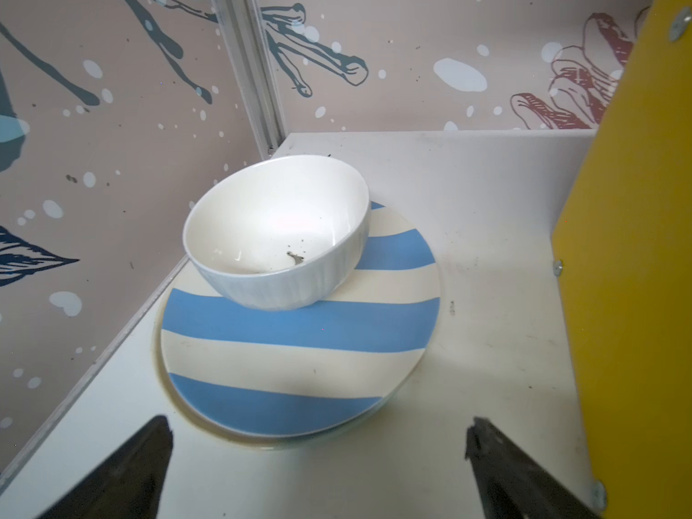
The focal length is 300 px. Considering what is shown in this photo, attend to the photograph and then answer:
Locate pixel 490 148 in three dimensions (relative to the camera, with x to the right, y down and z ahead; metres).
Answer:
(0.157, -0.115, 0.350)

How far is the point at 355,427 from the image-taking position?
0.573 ft

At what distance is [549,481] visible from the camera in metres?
0.073

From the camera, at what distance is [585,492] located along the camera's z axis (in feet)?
0.486

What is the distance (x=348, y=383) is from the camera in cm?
17.8

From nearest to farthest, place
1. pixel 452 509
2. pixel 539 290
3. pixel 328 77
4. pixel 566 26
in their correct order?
pixel 452 509, pixel 539 290, pixel 566 26, pixel 328 77

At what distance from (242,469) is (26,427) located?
0.720 feet

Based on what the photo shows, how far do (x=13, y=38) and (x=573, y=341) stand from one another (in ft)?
1.375

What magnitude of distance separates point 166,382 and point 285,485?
96 millimetres

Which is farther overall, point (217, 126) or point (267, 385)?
point (217, 126)

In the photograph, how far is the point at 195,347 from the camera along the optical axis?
201 millimetres

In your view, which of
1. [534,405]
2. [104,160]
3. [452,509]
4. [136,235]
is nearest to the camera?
[452,509]

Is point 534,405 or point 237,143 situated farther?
point 237,143

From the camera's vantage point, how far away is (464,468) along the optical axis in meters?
0.158

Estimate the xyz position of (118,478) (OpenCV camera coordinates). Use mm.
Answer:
(-53, 48, 67)

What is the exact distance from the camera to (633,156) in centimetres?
15.2

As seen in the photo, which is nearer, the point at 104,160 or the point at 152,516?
the point at 152,516

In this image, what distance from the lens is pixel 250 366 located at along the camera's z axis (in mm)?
190

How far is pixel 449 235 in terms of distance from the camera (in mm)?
268

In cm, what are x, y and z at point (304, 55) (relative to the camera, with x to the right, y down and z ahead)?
(-5.9, -26.1, 41.4)

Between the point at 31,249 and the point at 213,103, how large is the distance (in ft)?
0.839

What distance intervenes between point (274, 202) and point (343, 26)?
0.910 ft
